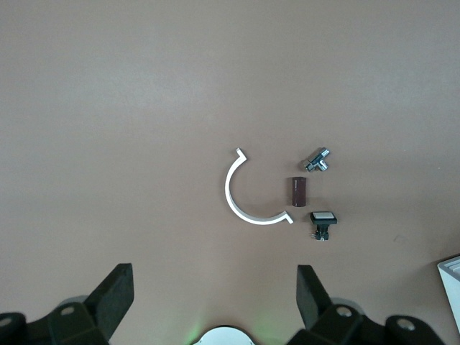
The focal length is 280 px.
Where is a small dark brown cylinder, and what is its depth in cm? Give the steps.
Location: (299, 182)
Edge pixels: (299, 177), (299, 206)
Size in the image = 206 − 177 = 29 px
Physical size ≈ 6.4 cm
Distance from the camera = focal length × physical size / size in the image = 280 × 6.4 / 29 = 61.8 cm
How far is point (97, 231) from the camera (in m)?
0.658
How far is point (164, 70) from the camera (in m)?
0.580
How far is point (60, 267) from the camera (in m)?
0.681
